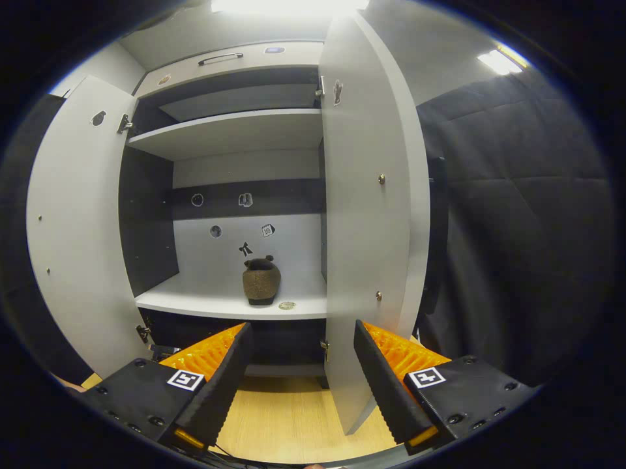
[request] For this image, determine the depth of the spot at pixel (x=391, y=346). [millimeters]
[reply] The depth is 101 millimeters.
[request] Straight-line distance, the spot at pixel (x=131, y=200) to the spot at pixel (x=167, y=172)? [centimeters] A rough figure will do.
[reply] That's roughly 22 centimeters.
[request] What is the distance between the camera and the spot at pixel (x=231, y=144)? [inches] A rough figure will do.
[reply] I'd estimate 20 inches.
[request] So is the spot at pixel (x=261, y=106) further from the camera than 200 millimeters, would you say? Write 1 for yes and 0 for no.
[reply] 1
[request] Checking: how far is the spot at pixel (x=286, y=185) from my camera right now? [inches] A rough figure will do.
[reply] About 24 inches from the camera.
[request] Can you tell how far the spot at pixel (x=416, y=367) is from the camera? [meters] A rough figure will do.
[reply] 0.07 meters or so.
